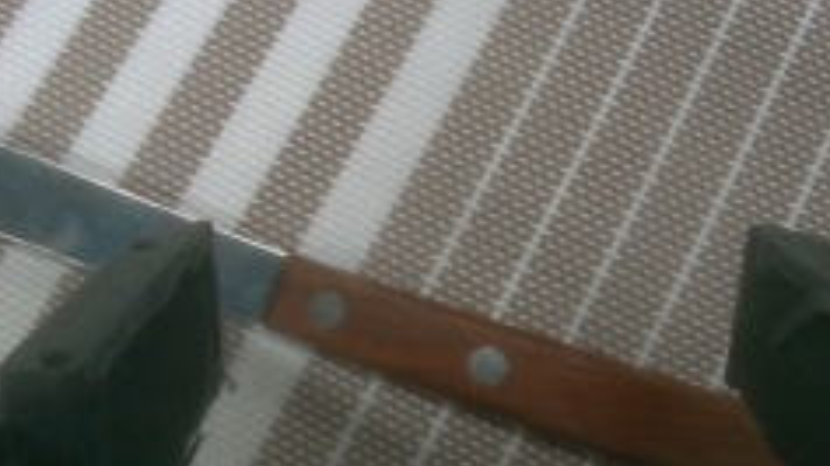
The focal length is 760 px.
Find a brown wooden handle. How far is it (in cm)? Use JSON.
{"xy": [569, 390], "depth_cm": 12.0}
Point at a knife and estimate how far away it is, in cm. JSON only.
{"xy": [625, 411], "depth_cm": 12.0}
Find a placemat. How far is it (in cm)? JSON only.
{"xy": [492, 43], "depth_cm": 14.0}
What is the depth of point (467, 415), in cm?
13.0
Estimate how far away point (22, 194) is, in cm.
13.2
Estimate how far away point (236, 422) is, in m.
0.131
